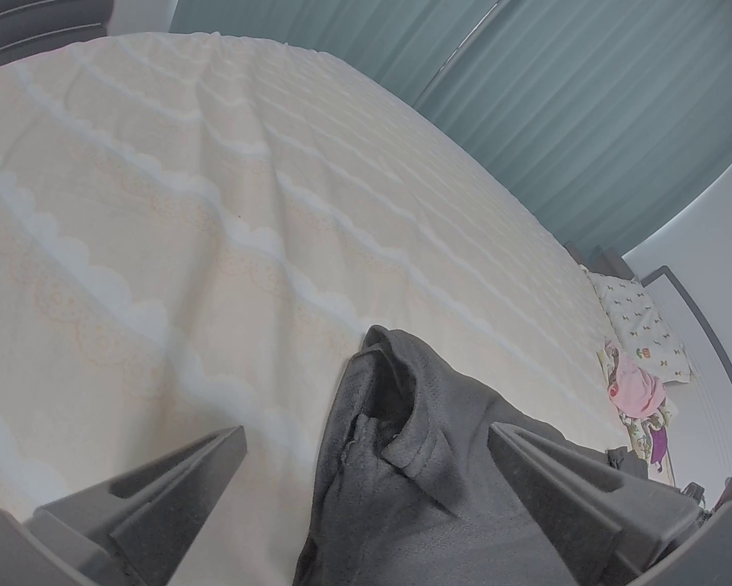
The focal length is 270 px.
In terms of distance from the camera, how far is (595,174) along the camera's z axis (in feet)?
3.792

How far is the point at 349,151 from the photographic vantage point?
1.029 ft

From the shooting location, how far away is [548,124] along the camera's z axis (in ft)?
3.566

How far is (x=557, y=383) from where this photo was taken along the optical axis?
286 mm

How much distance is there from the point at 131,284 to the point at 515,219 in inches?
33.20

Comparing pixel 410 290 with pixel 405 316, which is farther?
pixel 410 290

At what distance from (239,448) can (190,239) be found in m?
0.105

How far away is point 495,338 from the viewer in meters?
0.250

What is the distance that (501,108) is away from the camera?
3.664 ft

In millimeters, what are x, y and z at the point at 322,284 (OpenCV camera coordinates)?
(-27, -6, 164)

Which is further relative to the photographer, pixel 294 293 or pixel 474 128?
pixel 474 128

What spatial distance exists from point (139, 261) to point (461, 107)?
5.093 feet

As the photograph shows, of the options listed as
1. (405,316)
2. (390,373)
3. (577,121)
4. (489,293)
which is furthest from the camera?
(577,121)

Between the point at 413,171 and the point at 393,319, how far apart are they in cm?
31.4

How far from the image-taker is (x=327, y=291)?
6.41 inches

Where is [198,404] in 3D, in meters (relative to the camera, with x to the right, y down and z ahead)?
(-0.067, 0.044, 0.091)

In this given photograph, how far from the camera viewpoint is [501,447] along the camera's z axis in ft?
0.250

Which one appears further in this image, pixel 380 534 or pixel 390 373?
pixel 390 373

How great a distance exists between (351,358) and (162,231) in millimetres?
124

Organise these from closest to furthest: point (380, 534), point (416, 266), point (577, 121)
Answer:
1. point (380, 534)
2. point (416, 266)
3. point (577, 121)

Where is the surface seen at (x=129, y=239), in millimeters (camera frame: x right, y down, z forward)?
(-120, -28, 105)

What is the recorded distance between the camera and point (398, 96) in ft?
3.973

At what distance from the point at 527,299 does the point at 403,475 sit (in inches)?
14.15
